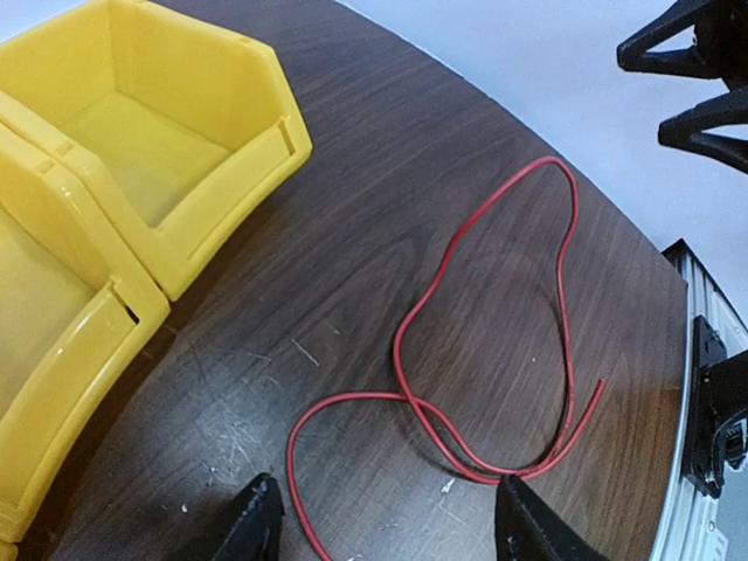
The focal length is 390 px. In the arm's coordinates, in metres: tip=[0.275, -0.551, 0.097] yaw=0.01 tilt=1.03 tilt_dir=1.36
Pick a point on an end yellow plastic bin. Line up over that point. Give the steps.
End yellow plastic bin: at (61, 373)
Where the gripper would land: (325, 503)
Gap right in the image ~ -0.110 m
Gap up in the image ~ 0.026 m
Image right, in the arm's axes = (cos(yaw), sin(yaw)) = (cos(0.01), sin(0.01)) = (1.000, 0.010)
Image up, in the arm's axes = (-sin(yaw), cos(yaw)) = (-0.010, 1.000)
Move = gap right * image right + gap up * image up = -0.110 * (1.000, 0.010) + 0.026 * (-0.010, 1.000) = (-0.110, 0.025) m
New position = tip + move = (0.275, -0.551) + (-0.110, 0.025) = (0.165, -0.526) m
Length of the move = sqrt((-0.110)**2 + 0.025**2) = 0.113 m
Lined up already (within 0.02 m)? 0.113 >= 0.02, so no
